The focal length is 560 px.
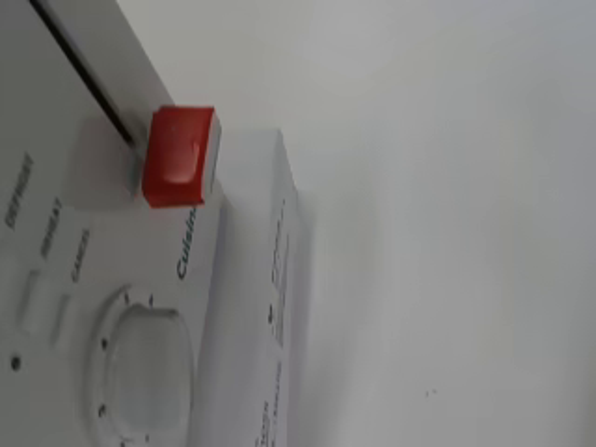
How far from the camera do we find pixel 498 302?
0.28m

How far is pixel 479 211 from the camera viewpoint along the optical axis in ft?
1.01

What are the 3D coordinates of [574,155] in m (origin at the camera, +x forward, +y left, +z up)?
(0.315, -0.151, 0.038)

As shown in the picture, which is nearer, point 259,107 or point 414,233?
point 414,233

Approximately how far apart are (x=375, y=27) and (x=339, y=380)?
241 millimetres

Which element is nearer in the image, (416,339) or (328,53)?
(416,339)

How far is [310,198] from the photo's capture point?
1.081 ft

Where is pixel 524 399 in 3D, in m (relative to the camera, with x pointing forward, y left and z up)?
(0.260, -0.102, -0.080)

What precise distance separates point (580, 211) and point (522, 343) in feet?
0.26

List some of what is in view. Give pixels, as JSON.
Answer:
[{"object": "round knob", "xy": [142, 362]}, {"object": "red lever", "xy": [179, 157]}]

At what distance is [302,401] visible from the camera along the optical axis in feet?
0.90

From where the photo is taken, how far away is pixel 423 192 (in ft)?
1.05

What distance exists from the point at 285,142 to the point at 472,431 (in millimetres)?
194

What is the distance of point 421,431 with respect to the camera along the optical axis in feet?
0.85

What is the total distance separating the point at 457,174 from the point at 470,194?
0.01 m

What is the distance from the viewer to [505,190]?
31.2 cm

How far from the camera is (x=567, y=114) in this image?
329mm
